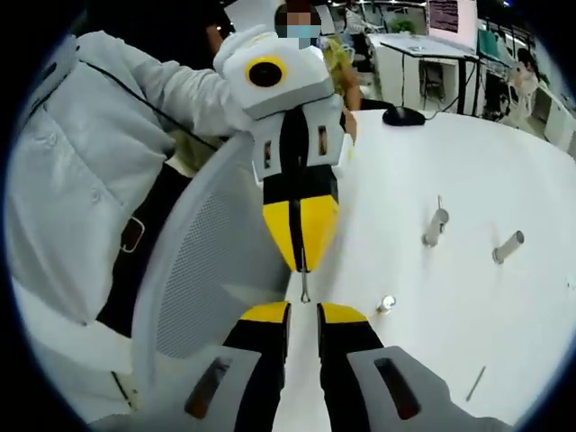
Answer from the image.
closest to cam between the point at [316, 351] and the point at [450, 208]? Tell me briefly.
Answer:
The point at [316, 351] is in front.
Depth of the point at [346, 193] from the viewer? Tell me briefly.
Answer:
The point at [346, 193] sits about 312 mm away.
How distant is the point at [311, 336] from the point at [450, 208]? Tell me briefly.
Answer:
That's roughly 276 mm.
